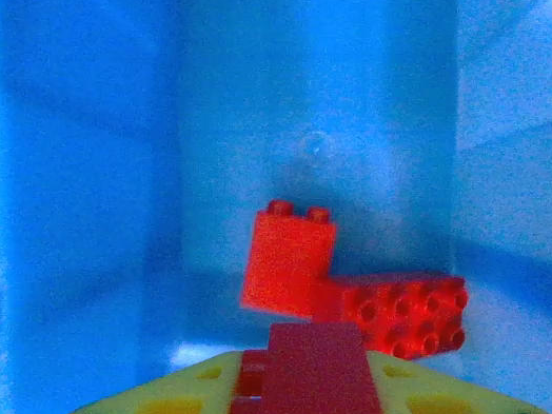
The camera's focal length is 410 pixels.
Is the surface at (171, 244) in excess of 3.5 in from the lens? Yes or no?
yes

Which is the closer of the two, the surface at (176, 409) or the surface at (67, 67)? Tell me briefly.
The surface at (176, 409) sits closer.

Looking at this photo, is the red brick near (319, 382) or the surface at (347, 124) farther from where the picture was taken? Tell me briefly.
Farther: the surface at (347, 124)

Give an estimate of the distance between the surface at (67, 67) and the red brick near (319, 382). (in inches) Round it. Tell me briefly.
Close to 4 in.

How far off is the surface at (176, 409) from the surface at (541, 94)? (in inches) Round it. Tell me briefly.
Straight line: 5 in.

